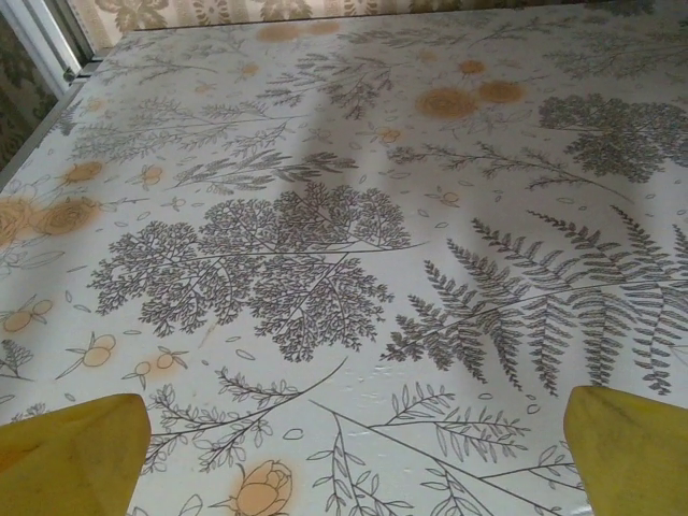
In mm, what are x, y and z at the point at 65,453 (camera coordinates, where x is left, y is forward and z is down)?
(48, 70, 33)

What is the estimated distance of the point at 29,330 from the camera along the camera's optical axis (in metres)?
0.185

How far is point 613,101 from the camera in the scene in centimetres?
27.3

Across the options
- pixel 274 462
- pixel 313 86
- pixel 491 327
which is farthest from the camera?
pixel 313 86

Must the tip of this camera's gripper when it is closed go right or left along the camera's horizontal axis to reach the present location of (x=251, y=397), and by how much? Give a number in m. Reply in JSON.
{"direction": "left", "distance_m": 0.039}

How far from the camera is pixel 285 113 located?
0.940 feet

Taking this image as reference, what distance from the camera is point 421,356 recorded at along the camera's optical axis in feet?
0.549

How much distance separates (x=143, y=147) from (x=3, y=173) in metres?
0.099

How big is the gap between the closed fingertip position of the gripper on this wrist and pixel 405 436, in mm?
64

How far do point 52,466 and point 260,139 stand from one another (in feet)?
0.754

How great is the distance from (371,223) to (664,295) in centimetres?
13.4

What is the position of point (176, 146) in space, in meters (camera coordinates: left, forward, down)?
(0.110, 0.268, -0.072)

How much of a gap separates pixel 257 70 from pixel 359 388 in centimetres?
27.0

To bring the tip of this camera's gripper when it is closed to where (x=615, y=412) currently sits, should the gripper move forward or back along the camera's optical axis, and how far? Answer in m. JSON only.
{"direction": "back", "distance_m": 0.017}

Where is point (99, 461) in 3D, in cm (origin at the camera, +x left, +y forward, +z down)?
(4.7, 7.8, 3.8)

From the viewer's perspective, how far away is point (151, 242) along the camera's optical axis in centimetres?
21.6

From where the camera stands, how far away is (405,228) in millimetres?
212

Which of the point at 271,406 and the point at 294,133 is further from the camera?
the point at 294,133

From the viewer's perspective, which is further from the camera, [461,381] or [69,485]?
[461,381]

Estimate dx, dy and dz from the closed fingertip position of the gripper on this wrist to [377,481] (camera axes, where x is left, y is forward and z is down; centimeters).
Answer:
(-0.8, 4.6, 4.0)

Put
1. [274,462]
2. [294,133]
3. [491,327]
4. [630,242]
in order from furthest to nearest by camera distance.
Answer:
[294,133] > [630,242] > [491,327] > [274,462]

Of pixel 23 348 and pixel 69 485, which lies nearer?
pixel 69 485

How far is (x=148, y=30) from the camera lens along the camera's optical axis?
0.393m

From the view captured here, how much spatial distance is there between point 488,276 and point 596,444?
4.40 inches

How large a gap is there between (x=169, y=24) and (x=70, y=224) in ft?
0.895

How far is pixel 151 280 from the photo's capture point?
20.0 centimetres

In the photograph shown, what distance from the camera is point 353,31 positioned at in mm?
364
